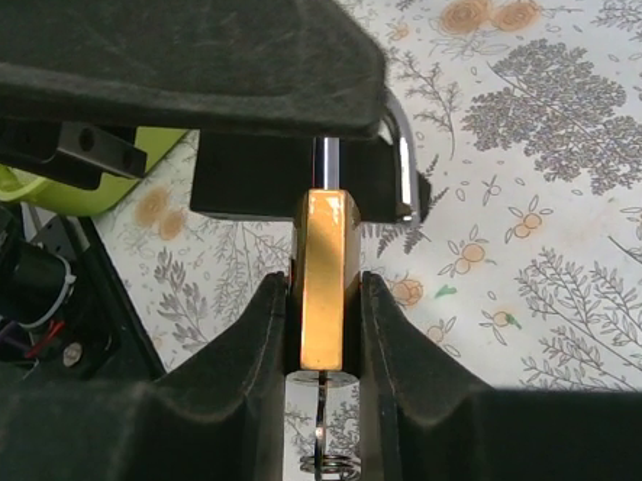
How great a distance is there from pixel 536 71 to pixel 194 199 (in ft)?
0.870

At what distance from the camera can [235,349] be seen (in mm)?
94

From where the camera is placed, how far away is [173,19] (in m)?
0.077

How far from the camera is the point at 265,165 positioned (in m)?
0.179

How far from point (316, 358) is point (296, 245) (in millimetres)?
26

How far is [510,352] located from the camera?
0.287 metres

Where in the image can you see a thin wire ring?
(329, 464)

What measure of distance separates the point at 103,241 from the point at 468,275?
33.8 centimetres

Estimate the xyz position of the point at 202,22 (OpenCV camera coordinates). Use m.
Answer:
(-0.016, -0.030, 0.076)

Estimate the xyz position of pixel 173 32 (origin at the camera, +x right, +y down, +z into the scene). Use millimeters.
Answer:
(-20, -28, 77)

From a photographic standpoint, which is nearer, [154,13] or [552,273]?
[154,13]

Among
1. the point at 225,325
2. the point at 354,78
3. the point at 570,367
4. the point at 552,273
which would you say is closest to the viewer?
the point at 354,78

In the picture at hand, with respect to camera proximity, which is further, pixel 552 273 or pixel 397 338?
pixel 552 273

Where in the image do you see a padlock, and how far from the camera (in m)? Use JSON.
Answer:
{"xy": [326, 241], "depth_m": 0.122}

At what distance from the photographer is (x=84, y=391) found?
3.5cm

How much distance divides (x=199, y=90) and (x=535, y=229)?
10.62 inches

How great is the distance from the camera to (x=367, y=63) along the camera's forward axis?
0.073 meters

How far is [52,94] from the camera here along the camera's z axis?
0.074 m

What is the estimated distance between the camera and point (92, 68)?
0.255 ft
